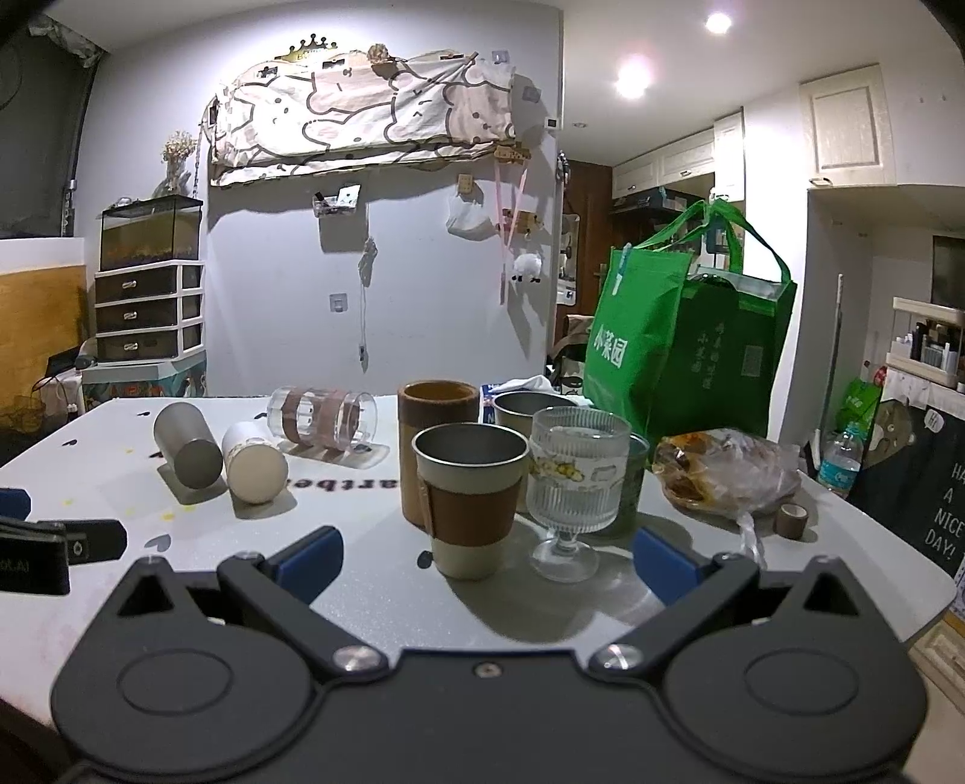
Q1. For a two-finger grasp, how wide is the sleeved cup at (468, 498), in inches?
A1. It's about 2.6in across.

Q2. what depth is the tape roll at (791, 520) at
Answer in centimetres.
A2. About 37.1cm.

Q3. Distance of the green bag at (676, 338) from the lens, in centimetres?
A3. Its depth is about 48.4cm.

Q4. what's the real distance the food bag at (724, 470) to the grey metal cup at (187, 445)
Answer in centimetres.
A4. Roughly 56.1cm in a straight line.

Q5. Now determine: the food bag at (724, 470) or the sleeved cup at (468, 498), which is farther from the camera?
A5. The food bag is further away.

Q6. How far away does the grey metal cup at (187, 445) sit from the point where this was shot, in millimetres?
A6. Looks like 396mm.

